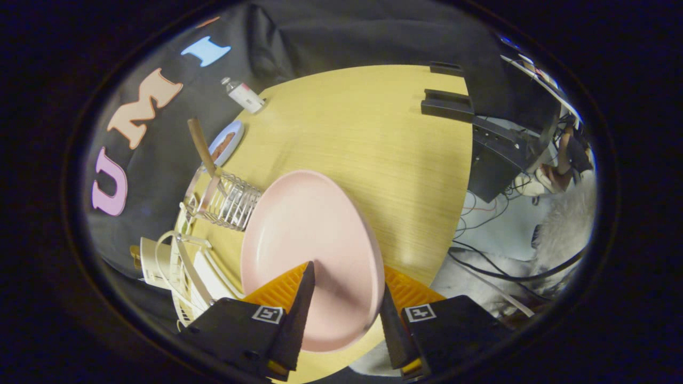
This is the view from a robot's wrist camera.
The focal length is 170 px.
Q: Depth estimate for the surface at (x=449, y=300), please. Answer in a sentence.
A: The z-distance from the camera to the surface at (x=449, y=300) is 64 mm.
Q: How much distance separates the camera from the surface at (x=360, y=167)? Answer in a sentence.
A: From where the picture was taken, the surface at (x=360, y=167) is about 204 mm away.
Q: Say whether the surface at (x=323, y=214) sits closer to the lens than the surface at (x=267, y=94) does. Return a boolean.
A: true
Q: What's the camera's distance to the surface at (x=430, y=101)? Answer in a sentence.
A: Looking through the camera, the surface at (x=430, y=101) is about 182 mm away.
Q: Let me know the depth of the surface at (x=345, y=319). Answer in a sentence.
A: The distance between the camera and the surface at (x=345, y=319) comes out to 106 mm.
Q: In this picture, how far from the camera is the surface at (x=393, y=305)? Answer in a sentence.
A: The range from the camera to the surface at (x=393, y=305) is 78 mm.
